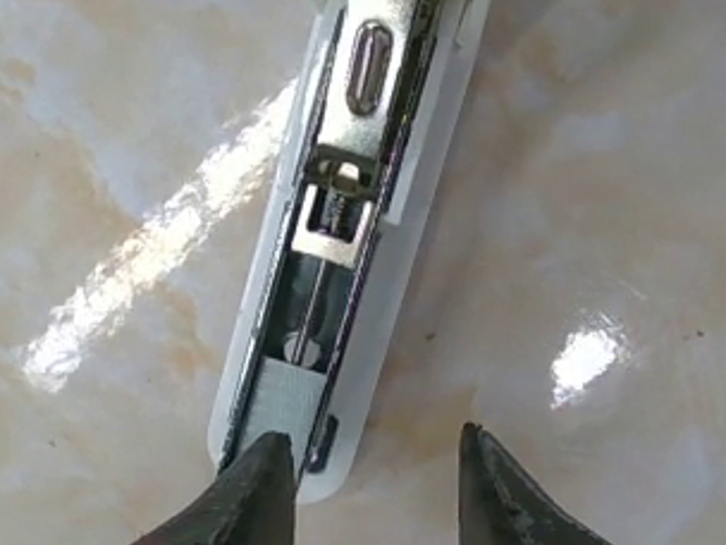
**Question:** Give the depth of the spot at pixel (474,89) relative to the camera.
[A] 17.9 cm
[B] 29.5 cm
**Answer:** A

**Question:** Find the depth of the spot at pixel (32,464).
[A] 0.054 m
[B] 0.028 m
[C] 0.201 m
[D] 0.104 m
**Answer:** C

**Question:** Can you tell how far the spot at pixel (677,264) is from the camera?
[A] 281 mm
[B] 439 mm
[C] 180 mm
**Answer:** C

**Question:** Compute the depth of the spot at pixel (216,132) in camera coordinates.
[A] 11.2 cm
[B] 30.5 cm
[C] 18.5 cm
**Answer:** C

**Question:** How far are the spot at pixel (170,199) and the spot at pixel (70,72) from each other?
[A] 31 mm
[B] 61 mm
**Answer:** A

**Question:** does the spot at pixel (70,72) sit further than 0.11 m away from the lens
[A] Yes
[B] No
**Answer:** A

